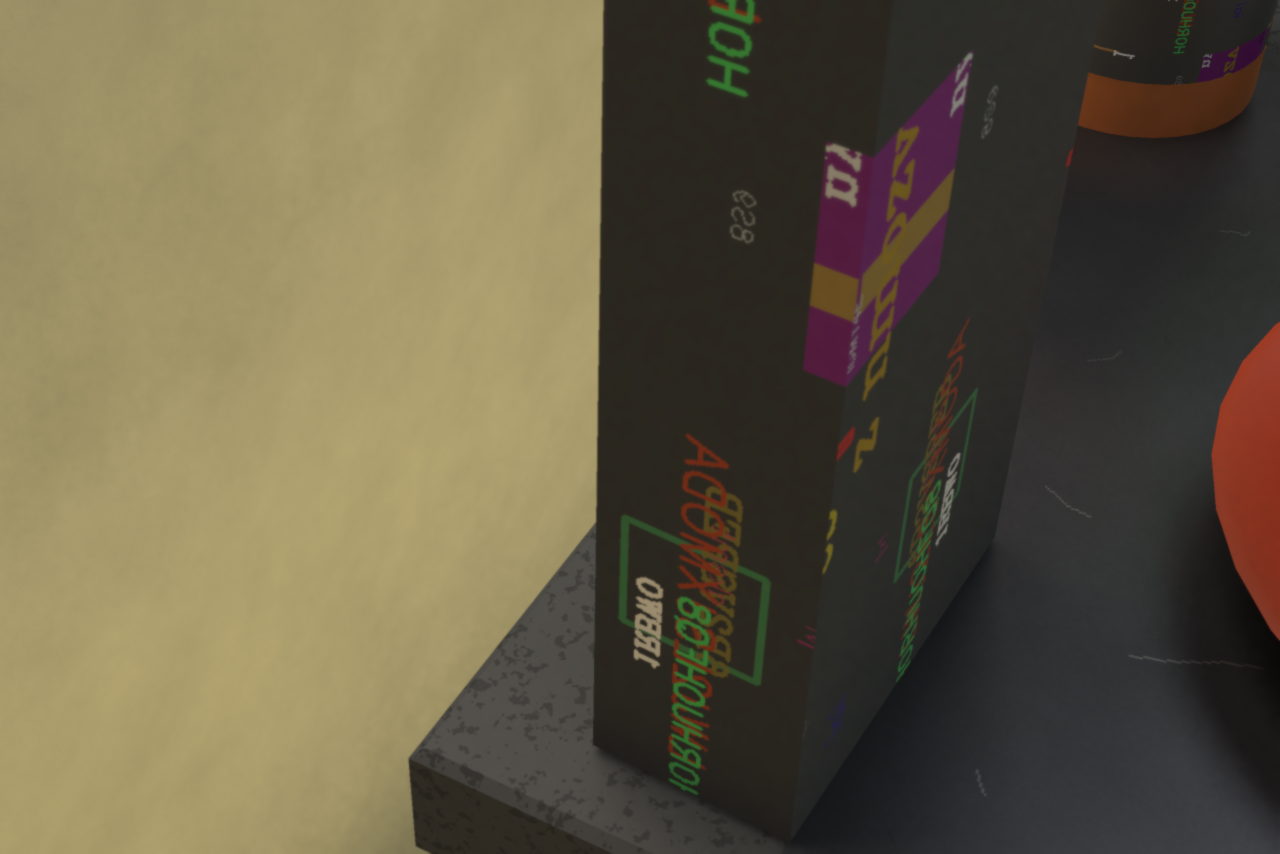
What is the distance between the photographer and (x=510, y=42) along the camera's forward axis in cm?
88.6

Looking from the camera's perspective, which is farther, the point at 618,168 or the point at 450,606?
the point at 450,606

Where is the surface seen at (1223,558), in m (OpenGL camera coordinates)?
(0.110, -0.025, -0.389)

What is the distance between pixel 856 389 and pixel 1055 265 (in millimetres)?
193

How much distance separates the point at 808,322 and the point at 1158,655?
0.138 metres

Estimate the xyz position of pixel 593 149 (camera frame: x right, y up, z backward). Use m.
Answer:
(-0.023, 0.135, -1.003)

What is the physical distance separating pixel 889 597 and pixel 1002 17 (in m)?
0.104

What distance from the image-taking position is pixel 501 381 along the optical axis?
3.280ft

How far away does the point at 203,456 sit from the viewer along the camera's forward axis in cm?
77.7

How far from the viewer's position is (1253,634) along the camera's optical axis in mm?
374

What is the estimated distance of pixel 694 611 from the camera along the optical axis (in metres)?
0.314

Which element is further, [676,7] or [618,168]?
[618,168]

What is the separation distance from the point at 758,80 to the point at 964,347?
0.083 metres

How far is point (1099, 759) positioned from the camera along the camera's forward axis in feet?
1.156

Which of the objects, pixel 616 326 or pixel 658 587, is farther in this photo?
pixel 658 587

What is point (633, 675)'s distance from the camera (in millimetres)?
333

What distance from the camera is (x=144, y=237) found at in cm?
69.5

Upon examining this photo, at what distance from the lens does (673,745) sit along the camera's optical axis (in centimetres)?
33.8

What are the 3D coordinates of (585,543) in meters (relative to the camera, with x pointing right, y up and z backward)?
(-0.010, -0.022, -0.388)

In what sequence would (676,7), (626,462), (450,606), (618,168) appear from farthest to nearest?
1. (450,606)
2. (626,462)
3. (618,168)
4. (676,7)

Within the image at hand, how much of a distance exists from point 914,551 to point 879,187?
0.101m

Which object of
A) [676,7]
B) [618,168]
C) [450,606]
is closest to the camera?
[676,7]

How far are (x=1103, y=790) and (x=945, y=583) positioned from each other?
4.6cm
